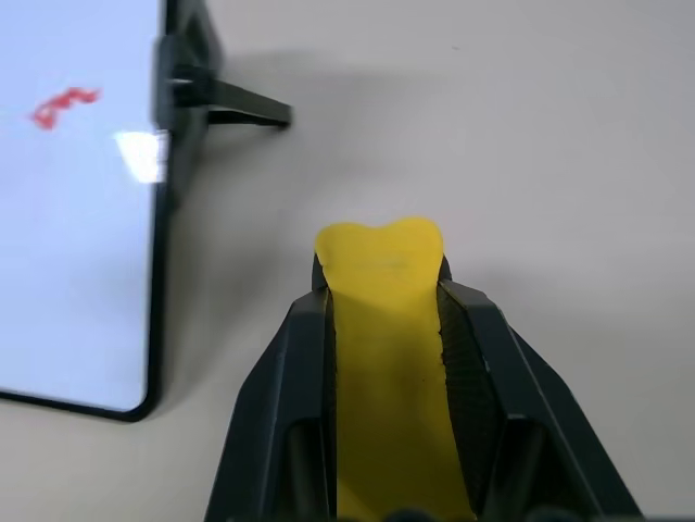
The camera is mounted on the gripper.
(1) How much farther into the scene does the point at <327, 241> lie than the point at <327, 358>?
Solution: 26 mm
(2) Give me the depth of the point at <186, 109>.
Solution: 158 mm
(3) What's the distance from my viewpoint to the point at <317, 240>?
Solution: 99 mm
(4) the depth at the point at <556, 396>?
Solution: 64 mm
